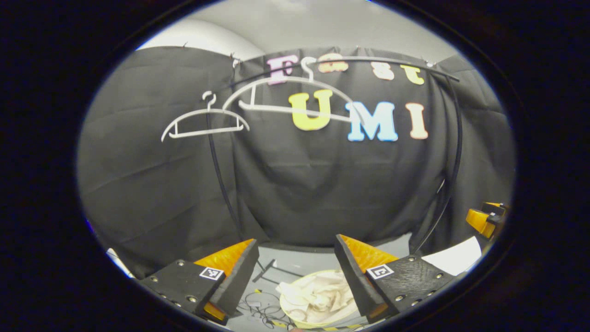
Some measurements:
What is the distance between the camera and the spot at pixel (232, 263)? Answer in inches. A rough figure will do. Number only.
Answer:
4
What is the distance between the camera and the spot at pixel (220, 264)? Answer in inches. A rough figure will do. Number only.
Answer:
3
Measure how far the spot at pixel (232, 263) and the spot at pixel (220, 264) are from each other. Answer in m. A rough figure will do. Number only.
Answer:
0.01
